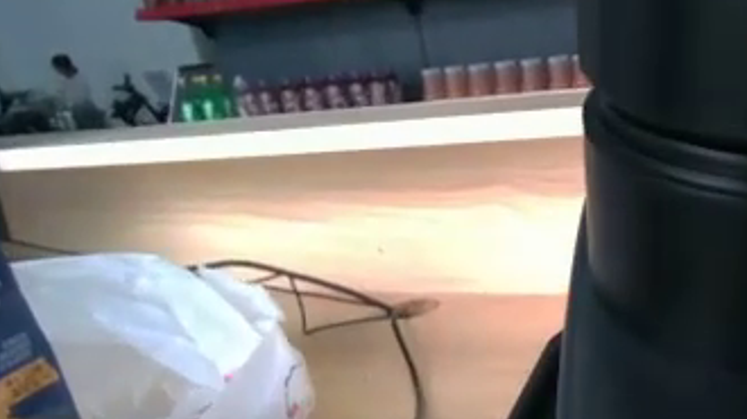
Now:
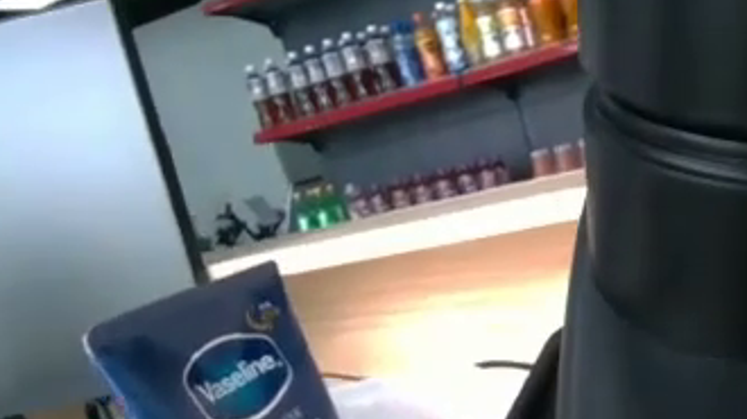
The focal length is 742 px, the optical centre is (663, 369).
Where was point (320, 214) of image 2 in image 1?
[205, 103]
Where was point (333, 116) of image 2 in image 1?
[222, 4]
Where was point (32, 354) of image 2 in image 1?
out of view
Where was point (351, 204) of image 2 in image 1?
[239, 98]
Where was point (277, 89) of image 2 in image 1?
out of view
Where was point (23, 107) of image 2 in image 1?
out of view
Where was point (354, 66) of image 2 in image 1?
out of view
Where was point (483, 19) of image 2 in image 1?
out of view
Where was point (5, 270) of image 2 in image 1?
out of view
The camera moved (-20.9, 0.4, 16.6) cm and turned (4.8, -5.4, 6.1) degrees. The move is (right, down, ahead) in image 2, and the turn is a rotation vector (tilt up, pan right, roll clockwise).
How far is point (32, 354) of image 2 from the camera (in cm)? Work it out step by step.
Match in image 1: out of view, so can't triangulate
Depth by eye ≈ 62.5 cm
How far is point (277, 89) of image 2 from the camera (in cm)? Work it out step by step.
Match in image 1: out of view, so can't triangulate
Depth by eye ≈ 234.4 cm
